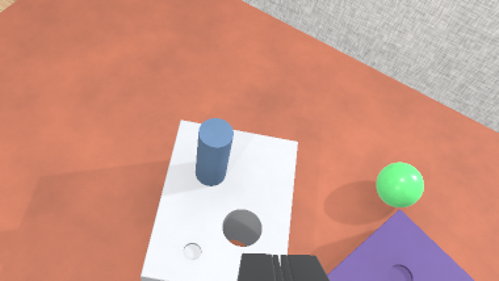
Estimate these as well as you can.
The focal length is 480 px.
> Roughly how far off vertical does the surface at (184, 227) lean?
90°
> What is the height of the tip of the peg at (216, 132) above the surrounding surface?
6 centimeters
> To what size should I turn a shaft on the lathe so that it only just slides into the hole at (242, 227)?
3 centimeters
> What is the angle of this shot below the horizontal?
57°
